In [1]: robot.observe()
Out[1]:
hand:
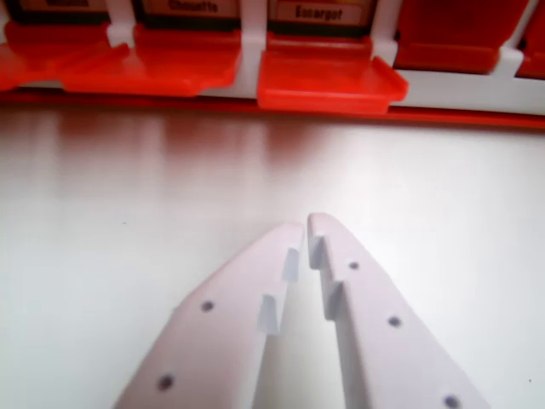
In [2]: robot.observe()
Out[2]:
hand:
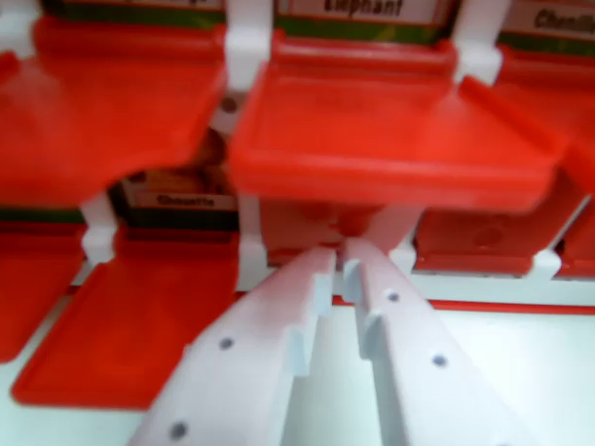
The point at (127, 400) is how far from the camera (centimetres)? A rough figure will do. 5 cm
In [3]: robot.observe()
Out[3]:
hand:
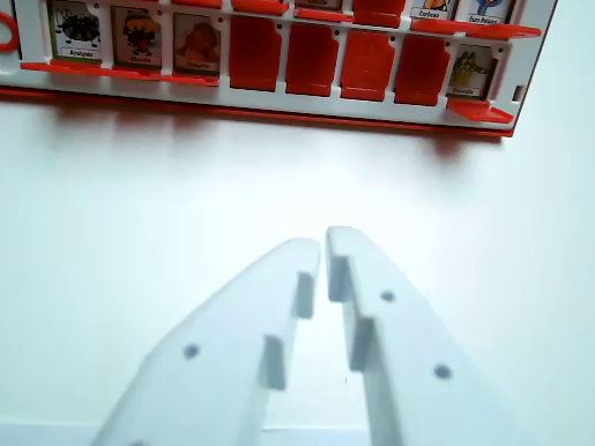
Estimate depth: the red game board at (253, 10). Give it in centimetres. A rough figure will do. 20 cm
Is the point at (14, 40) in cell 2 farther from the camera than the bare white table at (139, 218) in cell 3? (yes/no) No
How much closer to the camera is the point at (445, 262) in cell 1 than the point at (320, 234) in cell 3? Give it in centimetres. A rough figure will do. 12 cm
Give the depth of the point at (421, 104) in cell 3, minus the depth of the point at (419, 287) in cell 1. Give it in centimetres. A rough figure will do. 15 cm
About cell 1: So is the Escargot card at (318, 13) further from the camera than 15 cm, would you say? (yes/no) No
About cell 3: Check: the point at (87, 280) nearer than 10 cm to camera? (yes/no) No
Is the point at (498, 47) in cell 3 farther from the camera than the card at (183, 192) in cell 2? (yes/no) Yes
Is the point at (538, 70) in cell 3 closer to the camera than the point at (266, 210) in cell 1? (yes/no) No
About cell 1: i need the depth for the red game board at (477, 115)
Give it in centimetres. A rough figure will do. 9 cm
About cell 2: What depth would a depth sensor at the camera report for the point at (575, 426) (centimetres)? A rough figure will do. 9 cm
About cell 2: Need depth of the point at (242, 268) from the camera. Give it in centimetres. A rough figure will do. 7 cm
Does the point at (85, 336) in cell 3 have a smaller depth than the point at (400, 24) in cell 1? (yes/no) No
